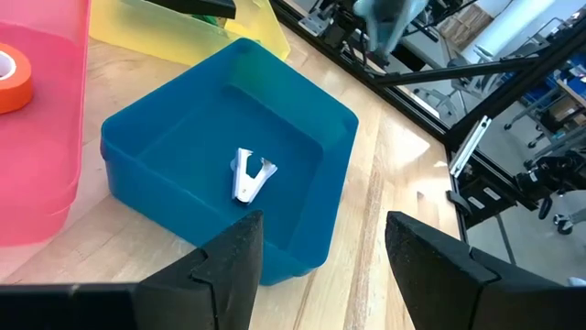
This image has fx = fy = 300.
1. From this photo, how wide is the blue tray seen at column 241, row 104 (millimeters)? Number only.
185
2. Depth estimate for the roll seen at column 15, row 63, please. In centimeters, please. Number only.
23.7
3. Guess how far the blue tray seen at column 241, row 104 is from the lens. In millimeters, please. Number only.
397
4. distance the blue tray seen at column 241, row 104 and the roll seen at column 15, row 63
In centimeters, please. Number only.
22.2
